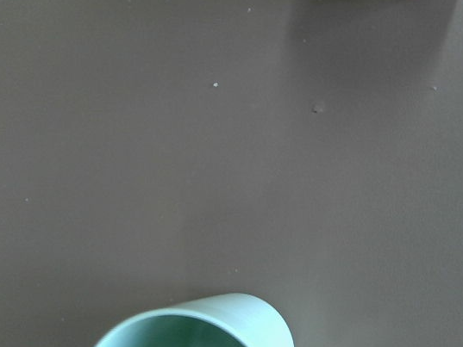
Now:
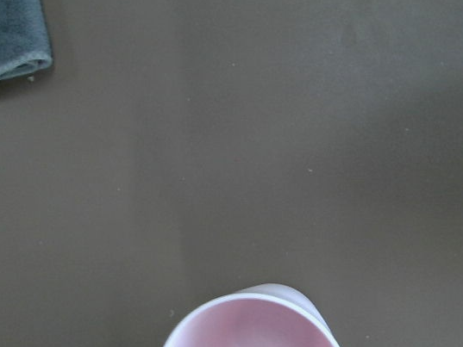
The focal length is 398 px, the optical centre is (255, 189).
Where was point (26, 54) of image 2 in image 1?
out of view
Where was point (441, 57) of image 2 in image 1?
out of view
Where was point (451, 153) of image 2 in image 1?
out of view
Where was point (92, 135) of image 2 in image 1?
out of view
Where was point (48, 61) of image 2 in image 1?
out of view
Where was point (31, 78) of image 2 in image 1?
out of view
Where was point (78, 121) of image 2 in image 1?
out of view
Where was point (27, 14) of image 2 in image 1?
out of view
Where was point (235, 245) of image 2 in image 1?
out of view
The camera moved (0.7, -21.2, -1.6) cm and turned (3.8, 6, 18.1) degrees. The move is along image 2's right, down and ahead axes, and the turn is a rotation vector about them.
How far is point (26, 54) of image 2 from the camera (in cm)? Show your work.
Same point in image 1: out of view, so can't triangulate
Depth ≈ 25.0 cm
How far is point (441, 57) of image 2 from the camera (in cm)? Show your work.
Same point in image 1: out of view, so can't triangulate
Depth ≈ 22.8 cm
